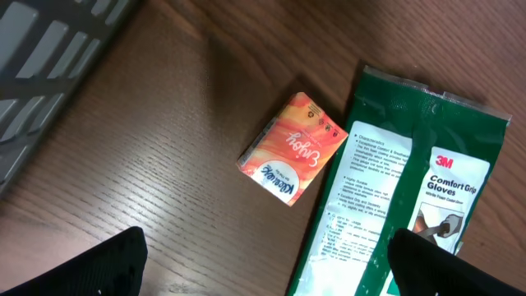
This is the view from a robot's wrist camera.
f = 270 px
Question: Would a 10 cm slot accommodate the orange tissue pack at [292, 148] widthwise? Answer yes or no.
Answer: yes

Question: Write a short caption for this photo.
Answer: Two small packaged items lie on a dark wooden surface between the tips of a gripper.

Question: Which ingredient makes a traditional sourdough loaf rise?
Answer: A sourdough starter

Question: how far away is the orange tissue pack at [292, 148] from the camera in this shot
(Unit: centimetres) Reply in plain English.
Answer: The z-distance from the camera to the orange tissue pack at [292, 148] is 20.2 cm.

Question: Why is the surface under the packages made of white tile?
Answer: The surface isn't white tile; it looks like dark brown wood.

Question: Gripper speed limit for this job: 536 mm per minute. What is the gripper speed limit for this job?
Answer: 536 mm per minute

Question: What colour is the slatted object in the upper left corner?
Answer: The slatted object in the upper left corner is grey.

